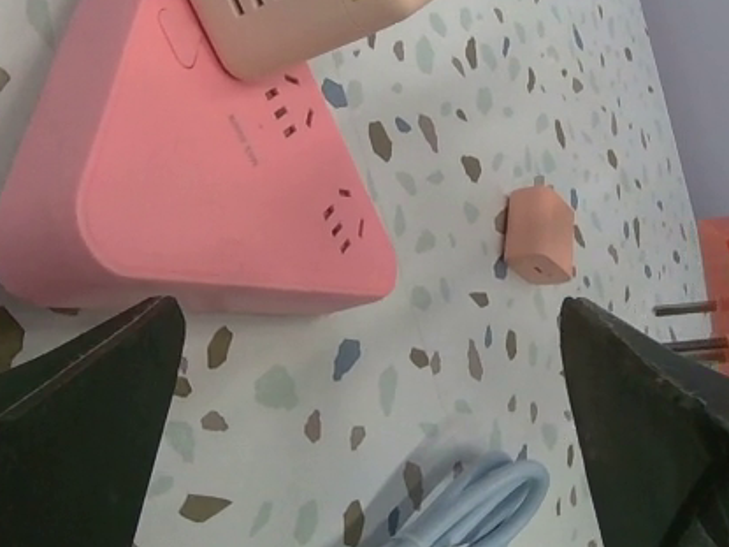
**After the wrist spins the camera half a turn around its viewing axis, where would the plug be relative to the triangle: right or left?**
left

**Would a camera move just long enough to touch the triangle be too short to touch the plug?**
yes

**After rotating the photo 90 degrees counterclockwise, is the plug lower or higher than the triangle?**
higher

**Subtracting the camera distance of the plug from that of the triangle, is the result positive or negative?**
negative

